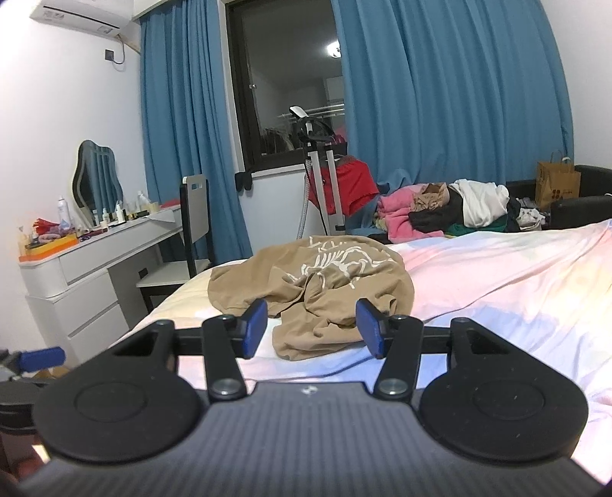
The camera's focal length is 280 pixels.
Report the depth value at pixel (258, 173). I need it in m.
1.8
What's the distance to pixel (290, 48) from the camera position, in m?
1.7
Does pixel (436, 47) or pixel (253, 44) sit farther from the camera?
pixel (253, 44)
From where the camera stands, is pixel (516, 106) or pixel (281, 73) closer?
pixel (516, 106)
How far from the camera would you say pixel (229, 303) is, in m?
0.5
